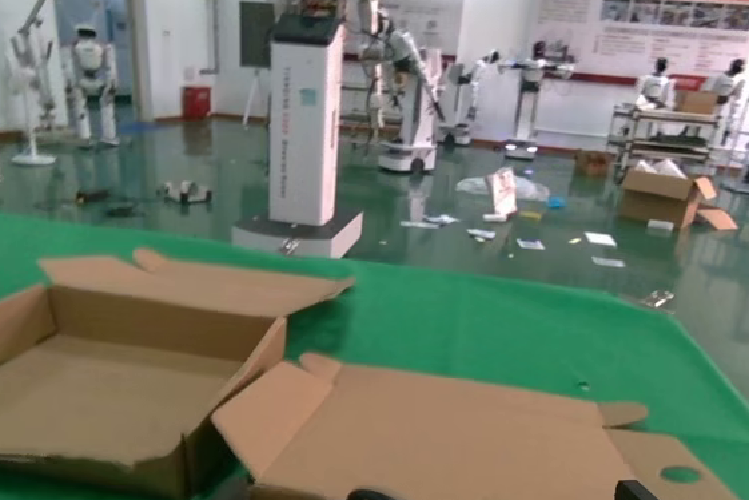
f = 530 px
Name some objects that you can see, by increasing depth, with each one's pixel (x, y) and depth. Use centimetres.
open cardboard box: [646, 197]; 446.9 cm
white humanoid robot: [90, 67]; 498.6 cm
clear plastic bag: [526, 190]; 499.6 cm
white robot: [417, 72]; 504.9 cm
white humanoid robot: [729, 84]; 550.5 cm
white robot: [656, 90]; 580.3 cm
white humanoid robot: [463, 87]; 663.0 cm
white robot: [524, 146]; 663.3 cm
red box: [195, 100]; 675.4 cm

